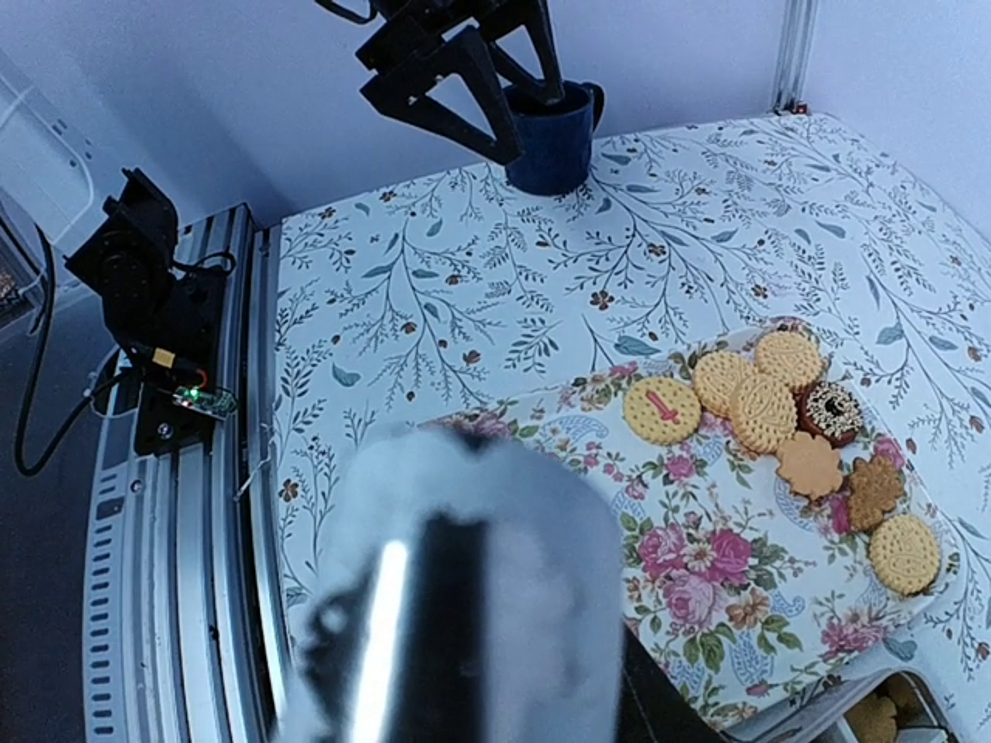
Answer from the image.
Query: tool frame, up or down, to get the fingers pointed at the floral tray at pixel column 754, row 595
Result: Down.
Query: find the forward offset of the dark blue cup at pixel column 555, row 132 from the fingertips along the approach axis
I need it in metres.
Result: 0.392 metres.
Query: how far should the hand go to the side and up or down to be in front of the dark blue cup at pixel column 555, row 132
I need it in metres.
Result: Right: 0.049 metres, up: 0.091 metres.
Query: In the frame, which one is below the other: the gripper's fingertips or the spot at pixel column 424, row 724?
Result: The spot at pixel column 424, row 724.
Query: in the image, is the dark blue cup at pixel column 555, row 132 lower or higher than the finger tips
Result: Higher.
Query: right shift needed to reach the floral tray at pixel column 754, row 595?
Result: Yes.
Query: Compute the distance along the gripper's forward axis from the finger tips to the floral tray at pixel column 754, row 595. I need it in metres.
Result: 0.100 metres.
